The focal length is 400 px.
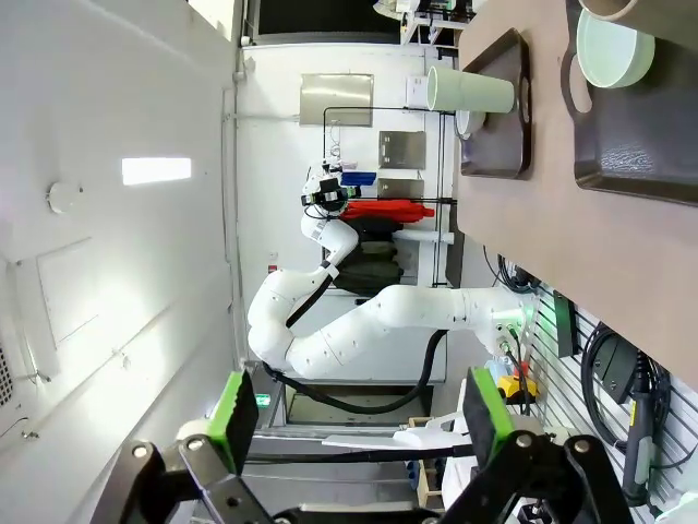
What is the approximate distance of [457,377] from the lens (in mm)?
4074

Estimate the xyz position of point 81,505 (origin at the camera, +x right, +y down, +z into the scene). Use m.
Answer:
(-1.379, 1.188, 1.401)

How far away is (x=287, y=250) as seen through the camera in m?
4.622

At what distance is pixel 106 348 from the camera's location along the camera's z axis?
6.214 ft

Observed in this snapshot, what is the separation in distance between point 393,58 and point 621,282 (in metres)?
4.395

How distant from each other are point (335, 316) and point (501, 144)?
12.659 ft

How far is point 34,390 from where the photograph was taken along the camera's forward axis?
1258 millimetres

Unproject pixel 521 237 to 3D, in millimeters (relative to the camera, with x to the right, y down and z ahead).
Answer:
(310, -62, 683)

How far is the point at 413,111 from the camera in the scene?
4218 mm

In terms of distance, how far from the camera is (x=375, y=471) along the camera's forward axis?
3454mm

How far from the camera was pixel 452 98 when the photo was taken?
2.156 feet

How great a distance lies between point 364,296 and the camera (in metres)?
4.391

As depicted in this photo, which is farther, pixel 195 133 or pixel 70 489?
pixel 195 133

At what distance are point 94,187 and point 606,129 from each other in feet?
7.304

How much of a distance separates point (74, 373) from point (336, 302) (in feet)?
10.255

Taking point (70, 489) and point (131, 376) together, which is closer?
point (70, 489)

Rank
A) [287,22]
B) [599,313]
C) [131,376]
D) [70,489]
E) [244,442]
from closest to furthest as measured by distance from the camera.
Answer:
1. [244,442]
2. [599,313]
3. [70,489]
4. [131,376]
5. [287,22]

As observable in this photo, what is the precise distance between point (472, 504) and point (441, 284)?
458.9 centimetres

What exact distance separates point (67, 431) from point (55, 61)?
1770 mm

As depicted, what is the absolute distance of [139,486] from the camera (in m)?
0.080

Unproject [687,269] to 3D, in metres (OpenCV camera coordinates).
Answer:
(0.311, -0.002, 0.274)

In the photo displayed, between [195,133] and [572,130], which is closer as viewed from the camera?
[572,130]

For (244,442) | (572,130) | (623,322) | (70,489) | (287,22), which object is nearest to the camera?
(244,442)
